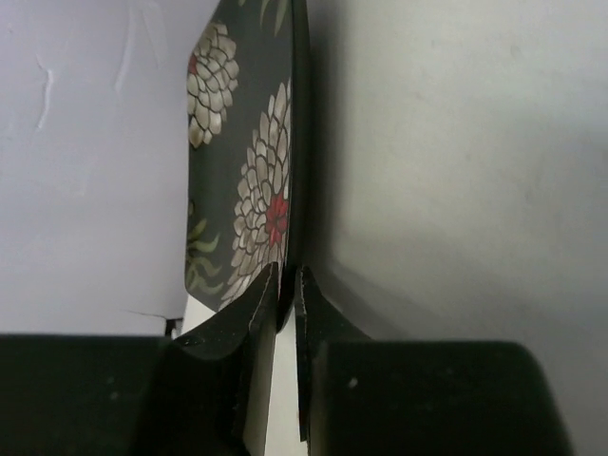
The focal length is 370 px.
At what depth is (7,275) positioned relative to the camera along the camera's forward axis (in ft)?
1.229

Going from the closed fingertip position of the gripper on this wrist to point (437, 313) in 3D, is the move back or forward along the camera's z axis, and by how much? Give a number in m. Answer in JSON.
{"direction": "back", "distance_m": 0.047}

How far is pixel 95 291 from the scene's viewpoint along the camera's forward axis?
0.423m

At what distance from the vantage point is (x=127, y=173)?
1.204ft

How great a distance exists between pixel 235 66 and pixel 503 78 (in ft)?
0.632

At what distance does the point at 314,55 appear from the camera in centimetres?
17.6

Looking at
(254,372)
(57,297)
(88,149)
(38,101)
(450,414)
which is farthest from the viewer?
(57,297)

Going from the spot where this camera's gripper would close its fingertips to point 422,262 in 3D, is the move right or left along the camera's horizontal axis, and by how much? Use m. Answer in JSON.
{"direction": "right", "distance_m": 0.041}

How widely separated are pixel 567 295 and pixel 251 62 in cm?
20.1

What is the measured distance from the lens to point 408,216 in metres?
0.115

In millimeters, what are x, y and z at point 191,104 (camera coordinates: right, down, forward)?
(-93, -107, 305)

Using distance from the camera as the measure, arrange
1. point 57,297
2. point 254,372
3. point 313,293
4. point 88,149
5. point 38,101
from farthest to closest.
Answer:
1. point 57,297
2. point 88,149
3. point 38,101
4. point 313,293
5. point 254,372

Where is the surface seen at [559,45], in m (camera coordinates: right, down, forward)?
(0.054, -0.040, 0.078)

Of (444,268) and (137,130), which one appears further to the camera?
(137,130)

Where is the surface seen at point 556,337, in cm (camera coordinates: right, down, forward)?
(5.1, 2.1, 7.5)

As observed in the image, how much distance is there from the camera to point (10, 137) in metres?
0.314

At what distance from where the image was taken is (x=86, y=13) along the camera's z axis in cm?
29.0

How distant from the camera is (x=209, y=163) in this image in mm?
285

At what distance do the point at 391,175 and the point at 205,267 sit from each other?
0.601ft

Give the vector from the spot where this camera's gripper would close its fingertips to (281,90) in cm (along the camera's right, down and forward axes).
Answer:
(-0.4, -8.4, 2.7)

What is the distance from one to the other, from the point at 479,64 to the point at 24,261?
1.435ft

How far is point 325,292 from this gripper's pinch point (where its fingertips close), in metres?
0.018

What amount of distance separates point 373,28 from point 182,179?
29.9 cm

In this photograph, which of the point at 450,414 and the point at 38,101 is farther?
the point at 38,101

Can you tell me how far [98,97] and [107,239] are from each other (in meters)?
0.149

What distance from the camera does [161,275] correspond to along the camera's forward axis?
44.6 cm

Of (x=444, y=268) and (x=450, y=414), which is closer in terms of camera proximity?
(x=450, y=414)
